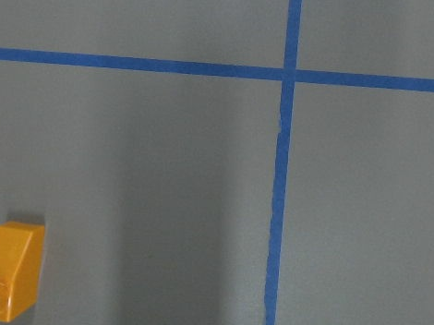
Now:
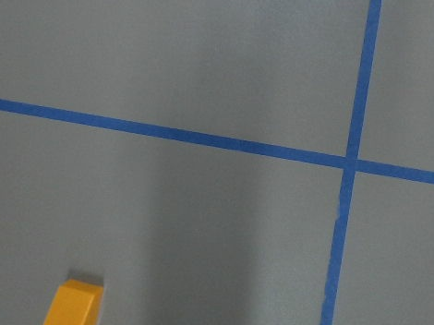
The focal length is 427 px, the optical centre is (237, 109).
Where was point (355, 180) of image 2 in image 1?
[294, 91]
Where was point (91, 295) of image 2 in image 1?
[31, 232]
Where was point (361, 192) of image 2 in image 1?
[302, 103]
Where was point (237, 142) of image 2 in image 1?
[171, 64]
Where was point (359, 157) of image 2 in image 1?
[297, 67]
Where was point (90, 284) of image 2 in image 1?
[31, 224]
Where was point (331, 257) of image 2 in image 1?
[275, 172]
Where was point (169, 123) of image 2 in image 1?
[99, 51]
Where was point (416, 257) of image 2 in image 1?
[362, 163]
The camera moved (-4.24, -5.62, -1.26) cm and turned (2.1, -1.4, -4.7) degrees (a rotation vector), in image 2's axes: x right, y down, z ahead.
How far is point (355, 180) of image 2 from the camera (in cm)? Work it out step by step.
Same point in image 1: (294, 91)
Lens distortion: small
Without the rotation = (294, 91) rotated by (-2.1, 1.4, 4.7) degrees = (305, 112)
Parallax in y = 112 − 180 = -68 px
Pixels from centre = 112 − 109 = 3 px
Depth = (focal length × move down − pixels from centre × move ahead) ÷ parallax = (427 × (-5.62) − 3 × (-1.26)) ÷ (-68) = (-2399.74 − (-3.78)) ÷ (-68) = -2395.96 ÷ (-68) = 35.2 cm
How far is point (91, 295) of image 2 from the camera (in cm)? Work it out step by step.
Same point in image 1: (31, 232)
Lens distortion: small
Without the rotation = (31, 232) rotated by (-2.1, 1.4, 4.7) degrees = (32, 231)
Parallax in y = 231 − 295 = -64 px
Pixels from centre = 231 − 109 = 122 px
Depth = (focal length × move down − pixels from centre × move ahead) ÷ parallax = (427 × (-5.62) − 122 × (-1.26)) ÷ (-64) = (-2399.74 − (-153.72)) ÷ (-64) = -2246.02 ÷ (-64) = 35.1 cm
